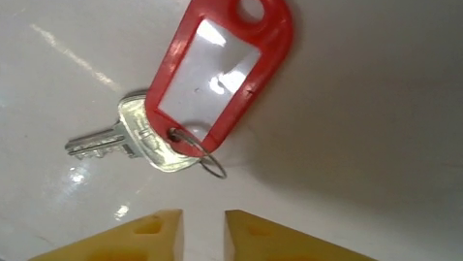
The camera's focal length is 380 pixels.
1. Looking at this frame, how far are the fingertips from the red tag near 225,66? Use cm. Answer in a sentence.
The straight-line distance between the gripper tips and the red tag near 225,66 is 4.1 cm.
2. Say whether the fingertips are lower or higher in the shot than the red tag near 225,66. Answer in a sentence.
In the shot, the fingertips appear lower than the red tag near 225,66.
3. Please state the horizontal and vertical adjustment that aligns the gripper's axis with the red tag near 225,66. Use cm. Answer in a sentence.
Aligning the claw with the red tag near 225,66 in the gripper frame takes 0.4 cm to the right and 4.0 cm up.
